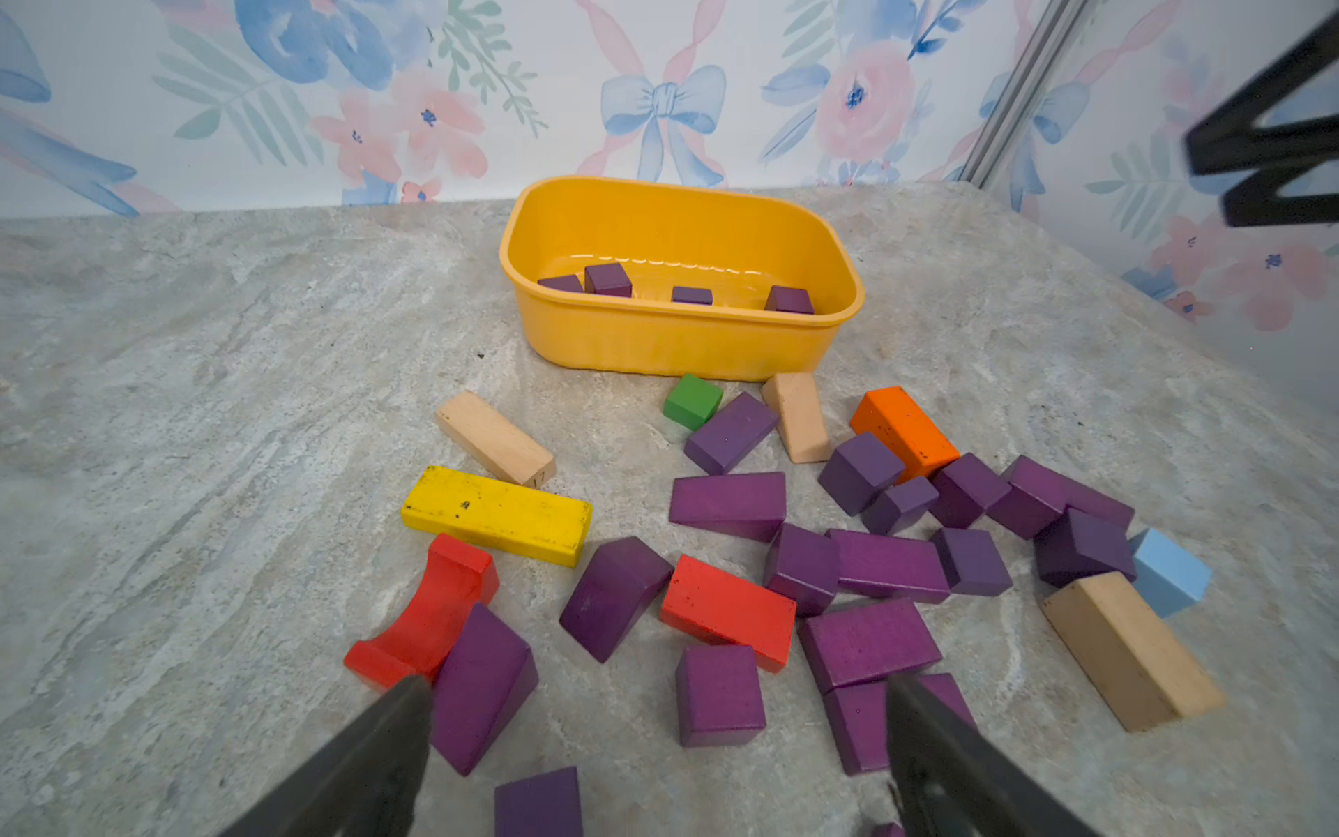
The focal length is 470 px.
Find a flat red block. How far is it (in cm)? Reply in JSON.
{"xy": [728, 612], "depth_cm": 21.8}
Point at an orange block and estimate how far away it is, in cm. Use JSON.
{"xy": [902, 430], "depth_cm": 28.8}
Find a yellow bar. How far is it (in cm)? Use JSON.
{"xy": [496, 515], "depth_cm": 23.5}
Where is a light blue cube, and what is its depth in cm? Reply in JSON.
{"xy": [1170, 573], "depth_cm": 24.4}
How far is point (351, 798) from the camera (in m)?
0.070
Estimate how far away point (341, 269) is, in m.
0.372
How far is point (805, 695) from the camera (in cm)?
21.3
